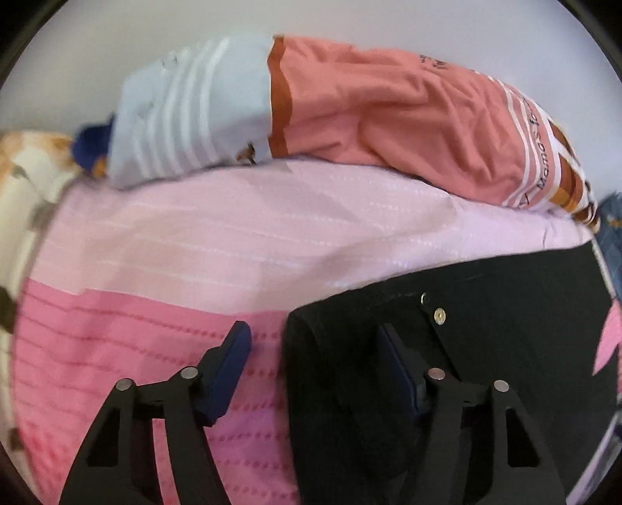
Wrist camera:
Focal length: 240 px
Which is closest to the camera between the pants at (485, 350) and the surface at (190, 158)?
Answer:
The pants at (485, 350).
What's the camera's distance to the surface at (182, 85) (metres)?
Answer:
0.110 metres.
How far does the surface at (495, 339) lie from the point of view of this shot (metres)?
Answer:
0.119 metres.
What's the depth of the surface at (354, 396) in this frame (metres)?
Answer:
0.093 metres.
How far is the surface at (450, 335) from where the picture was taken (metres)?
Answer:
0.117 metres.
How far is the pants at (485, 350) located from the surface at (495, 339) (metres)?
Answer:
0.013 metres.
